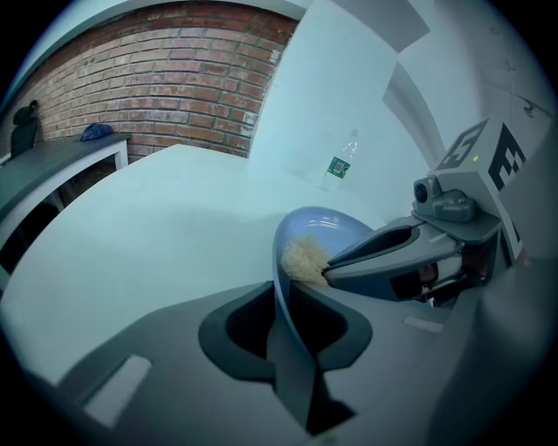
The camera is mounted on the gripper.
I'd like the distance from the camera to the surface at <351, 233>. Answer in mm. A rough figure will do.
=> 228 millimeters.
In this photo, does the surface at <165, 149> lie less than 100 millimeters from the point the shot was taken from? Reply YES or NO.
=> NO.
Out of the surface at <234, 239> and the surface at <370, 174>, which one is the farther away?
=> The surface at <370, 174>.
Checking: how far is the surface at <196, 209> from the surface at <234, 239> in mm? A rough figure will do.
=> 72 millimeters.
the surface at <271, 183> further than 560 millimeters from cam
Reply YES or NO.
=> NO.
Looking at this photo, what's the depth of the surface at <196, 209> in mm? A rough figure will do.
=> 164 millimeters.
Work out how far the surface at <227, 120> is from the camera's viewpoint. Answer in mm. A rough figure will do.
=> 479 millimeters.
